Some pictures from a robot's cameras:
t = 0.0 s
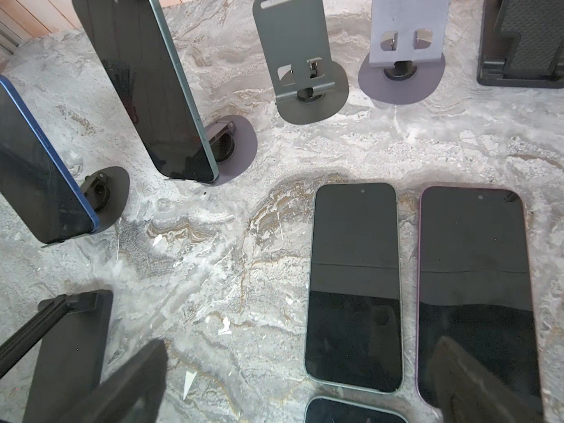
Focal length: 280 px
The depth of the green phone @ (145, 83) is 22.3 centimeters.
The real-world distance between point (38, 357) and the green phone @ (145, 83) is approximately 27.7 centimeters.
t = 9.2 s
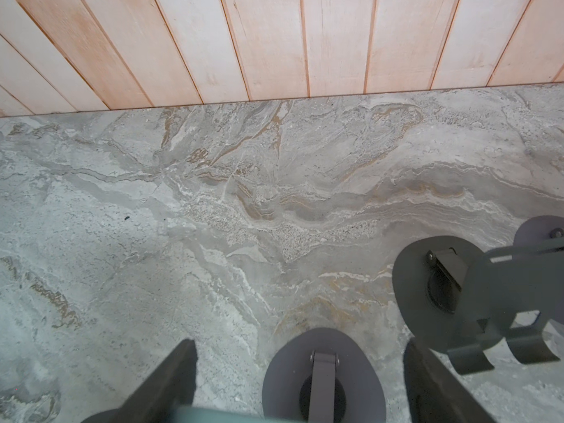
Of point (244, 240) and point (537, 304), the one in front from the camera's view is point (537, 304).
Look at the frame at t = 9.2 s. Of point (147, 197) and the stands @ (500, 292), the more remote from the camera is point (147, 197).
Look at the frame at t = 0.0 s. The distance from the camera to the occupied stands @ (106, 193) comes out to 34.9 centimeters.
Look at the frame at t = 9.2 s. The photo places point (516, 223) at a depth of 22.2 centimeters.
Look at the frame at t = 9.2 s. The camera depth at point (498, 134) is 25.7 centimeters.
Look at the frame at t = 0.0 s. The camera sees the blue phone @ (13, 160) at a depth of 27.3 centimeters.
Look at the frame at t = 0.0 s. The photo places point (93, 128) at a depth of 41.3 centimeters.
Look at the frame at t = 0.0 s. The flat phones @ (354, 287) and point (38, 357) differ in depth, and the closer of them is the flat phones @ (354, 287).
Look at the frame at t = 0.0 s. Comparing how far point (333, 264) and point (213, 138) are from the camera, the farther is point (213, 138).
